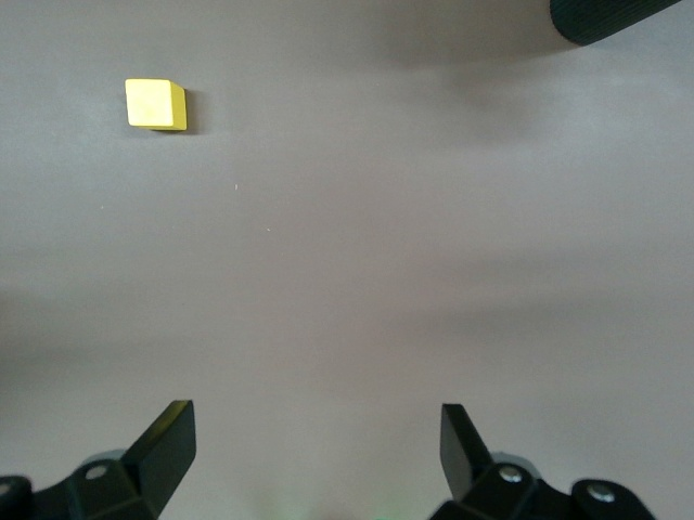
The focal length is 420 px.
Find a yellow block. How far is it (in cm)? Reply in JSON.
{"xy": [155, 100], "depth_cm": 45.8}
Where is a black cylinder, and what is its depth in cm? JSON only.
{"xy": [583, 22], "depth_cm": 46.1}
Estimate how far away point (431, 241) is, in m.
0.56
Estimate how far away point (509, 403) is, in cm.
61.7
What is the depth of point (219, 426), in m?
0.61
